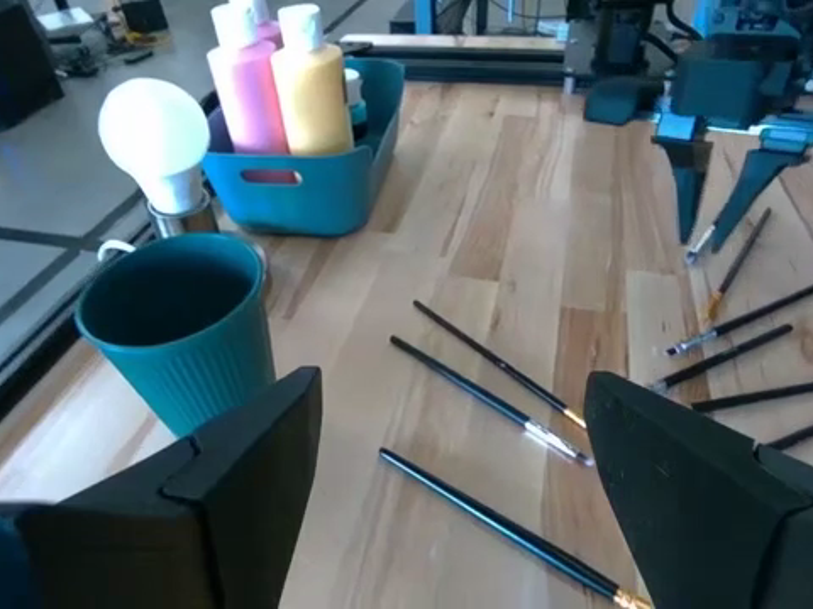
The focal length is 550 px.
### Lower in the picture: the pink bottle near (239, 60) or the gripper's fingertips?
The gripper's fingertips.

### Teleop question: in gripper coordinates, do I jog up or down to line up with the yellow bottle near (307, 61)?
up

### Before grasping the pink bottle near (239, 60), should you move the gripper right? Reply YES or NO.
NO.

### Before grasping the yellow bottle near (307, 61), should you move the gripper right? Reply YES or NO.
NO.

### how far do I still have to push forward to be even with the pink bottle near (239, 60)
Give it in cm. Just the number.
31.7

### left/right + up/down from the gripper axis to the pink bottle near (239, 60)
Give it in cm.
left by 12.9, up by 8.9

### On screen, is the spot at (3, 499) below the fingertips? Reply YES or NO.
YES.

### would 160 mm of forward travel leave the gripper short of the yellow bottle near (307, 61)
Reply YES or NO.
YES.

